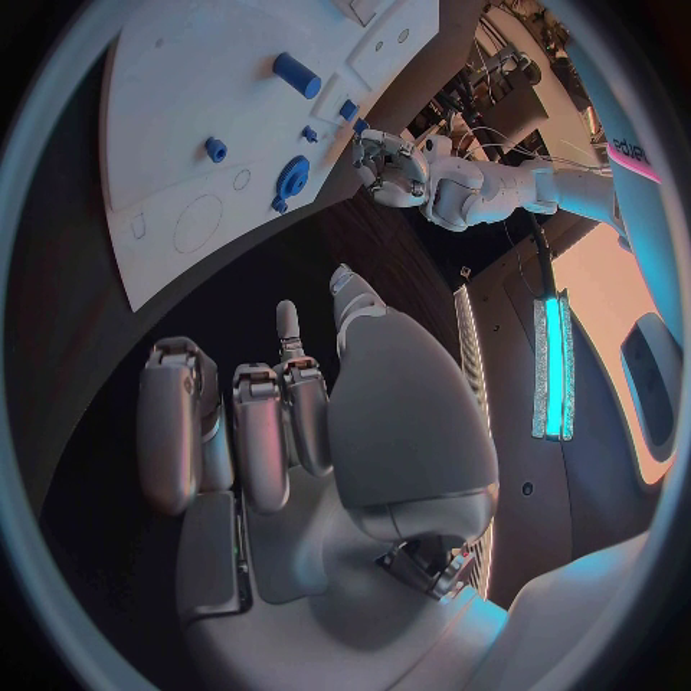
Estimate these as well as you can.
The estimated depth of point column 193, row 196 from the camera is 127 mm.
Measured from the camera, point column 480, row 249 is 2183 mm away.
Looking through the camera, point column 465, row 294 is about 2372 mm away.
